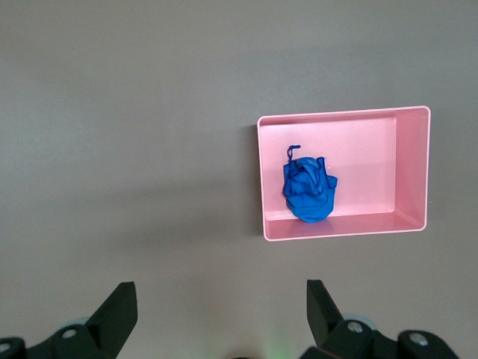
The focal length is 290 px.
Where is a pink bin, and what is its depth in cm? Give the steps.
Position in the image: (414, 168)
Endpoints: (260, 179), (428, 168)
Size in the image = √((428 - 260)² + (179 - 168)²) = 168 px
True size ≈ 33.2 cm
Distance from the camera = focal length × true size / size in the image = 290 × 33.2 / 168 = 57.3 cm
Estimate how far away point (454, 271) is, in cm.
68.0
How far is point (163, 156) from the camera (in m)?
0.637
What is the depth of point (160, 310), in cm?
69.9
